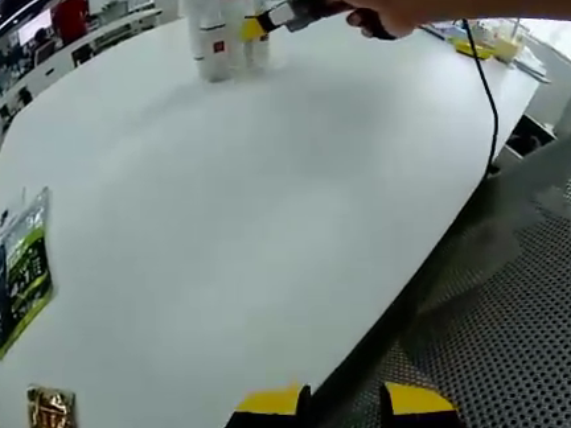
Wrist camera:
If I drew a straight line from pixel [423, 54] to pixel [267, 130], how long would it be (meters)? 0.469 m
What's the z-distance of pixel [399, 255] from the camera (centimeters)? 17.2 cm
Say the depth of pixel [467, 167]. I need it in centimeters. 23.4 cm
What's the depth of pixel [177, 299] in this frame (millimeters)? 159 mm
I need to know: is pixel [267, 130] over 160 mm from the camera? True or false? true
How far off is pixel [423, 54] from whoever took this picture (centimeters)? 49.1 cm
